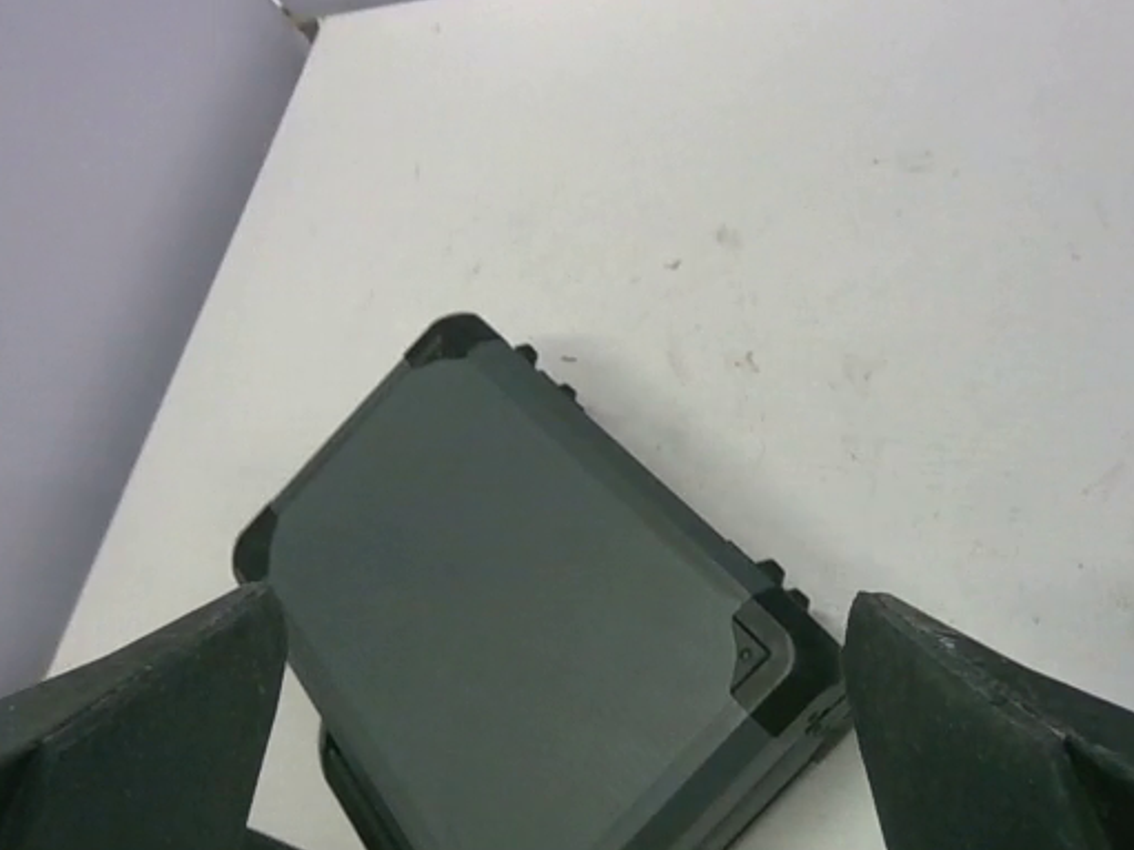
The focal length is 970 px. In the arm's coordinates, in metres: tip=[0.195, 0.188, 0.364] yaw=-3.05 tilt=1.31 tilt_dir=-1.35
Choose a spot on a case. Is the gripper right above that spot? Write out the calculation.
Case: at (571, 680)
Where the gripper would land: (914, 809)
Gap right in the picture ≈ -0.131 m
Gap up in the picture ≈ 0.055 m
Picture right, in the arm's axes = (cos(yaw), sin(yaw)) = (cos(-3.05), sin(-3.05)) = (-0.996, -0.091)
Picture up, in the arm's axes = (-sin(yaw), cos(yaw)) = (0.091, -0.996)
Move = gap right · picture right + gap up · picture up = -0.131 · (-0.996, -0.091) + 0.055 · (0.091, -0.996) = (0.135, -0.043) m
Goal = tip + move = (0.195, 0.188) + (0.135, -0.043) = (0.330, 0.145) m
Distance to move = √(0.135² + (-0.043)²) = 0.142 m
Lined up (within 0.02 m)? 0.142 ≥ 0.02, so no
